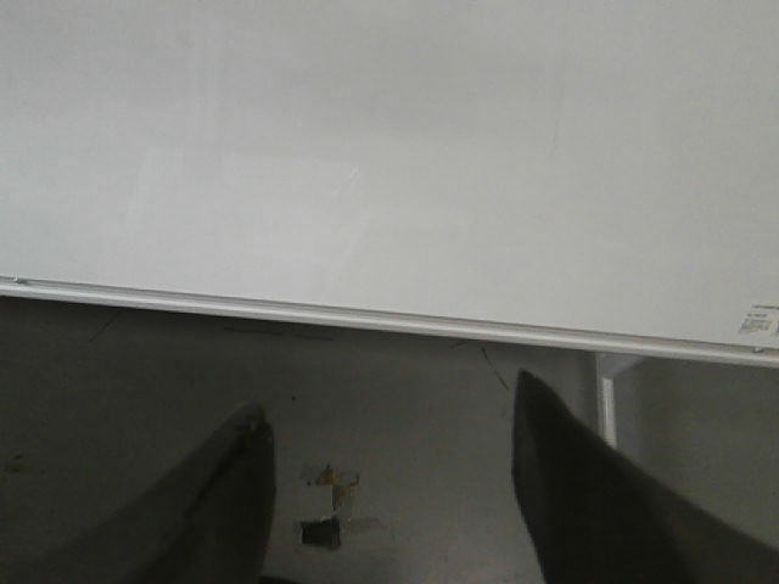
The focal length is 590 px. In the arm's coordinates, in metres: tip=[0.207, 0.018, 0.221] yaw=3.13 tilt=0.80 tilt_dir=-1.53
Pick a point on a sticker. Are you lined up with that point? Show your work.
Sticker: pixel (757, 324)
Where the gripper would land if lowered vertically: (433, 541)
Error right in the picture ≈ 0.221 m
Error up in the picture ≈ 0.109 m
Picture right, in the arm's axes = (cos(yaw), sin(yaw)) = (cos(3.13), sin(3.13)) = (-1.000, 0.012)
Picture up, in the arm's axes = (-sin(yaw), cos(yaw)) = (-0.012, -1.000)
Move = error right × picture right + error up × picture up = 0.221 × (-1.000, 0.012) + 0.109 × (-0.012, -1.000) = (-0.222, -0.106) m
Target = tip + move = (0.207, 0.018) + (-0.222, -0.106) = (-0.015, -0.088) m
Length of the move = √((-0.222)² + (-0.106)²) = 0.246 m
Lined up (within 0.02 m)? 0.246 ≥ 0.02, so no
